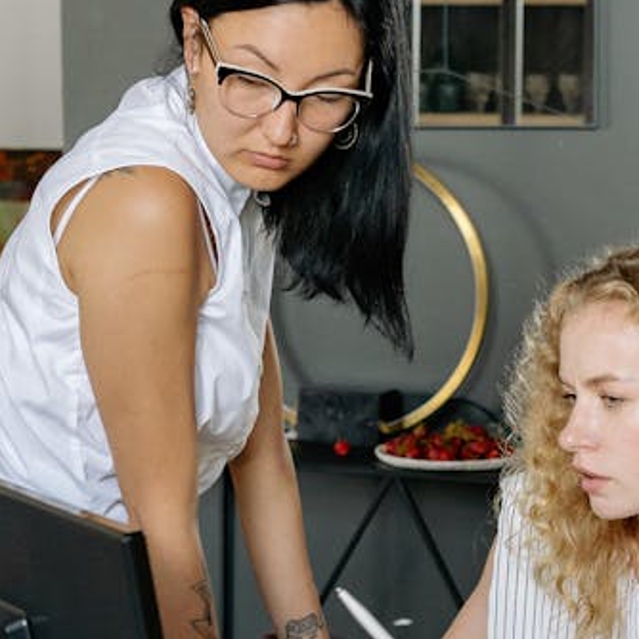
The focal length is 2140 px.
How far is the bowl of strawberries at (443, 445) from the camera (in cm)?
455.9
